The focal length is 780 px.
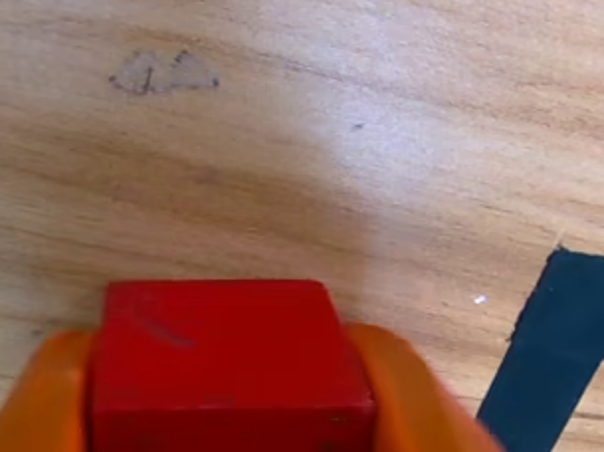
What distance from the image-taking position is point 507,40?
0.445 ft

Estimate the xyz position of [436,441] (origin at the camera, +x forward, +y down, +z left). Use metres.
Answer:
(0.106, 0.029, -0.018)

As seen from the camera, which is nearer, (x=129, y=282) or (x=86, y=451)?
(x=86, y=451)

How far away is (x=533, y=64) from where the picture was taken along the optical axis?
0.453 feet

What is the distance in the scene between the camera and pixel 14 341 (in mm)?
141

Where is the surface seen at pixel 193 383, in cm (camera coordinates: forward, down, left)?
(11.1, 2.3, 1.6)

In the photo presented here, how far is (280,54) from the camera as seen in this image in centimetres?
13.0

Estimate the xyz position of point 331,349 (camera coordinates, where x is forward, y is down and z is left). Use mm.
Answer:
(122, 19, -4)

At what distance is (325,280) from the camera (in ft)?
0.483

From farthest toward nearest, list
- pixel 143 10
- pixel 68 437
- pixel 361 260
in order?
pixel 361 260 → pixel 143 10 → pixel 68 437

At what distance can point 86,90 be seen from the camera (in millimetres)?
126

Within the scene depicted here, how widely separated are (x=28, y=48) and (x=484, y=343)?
101mm

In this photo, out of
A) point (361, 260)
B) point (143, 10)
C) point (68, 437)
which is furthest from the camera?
point (361, 260)

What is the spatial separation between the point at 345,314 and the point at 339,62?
0.047 m

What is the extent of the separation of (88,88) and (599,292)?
0.335 ft

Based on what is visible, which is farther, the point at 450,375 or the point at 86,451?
the point at 450,375

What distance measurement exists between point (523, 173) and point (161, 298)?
0.067 metres

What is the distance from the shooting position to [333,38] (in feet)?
0.428

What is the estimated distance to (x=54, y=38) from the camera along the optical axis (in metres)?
0.122

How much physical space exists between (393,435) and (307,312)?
29 millimetres

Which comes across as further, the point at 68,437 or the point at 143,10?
the point at 143,10

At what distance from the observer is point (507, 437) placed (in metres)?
0.169

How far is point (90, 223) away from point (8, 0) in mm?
39
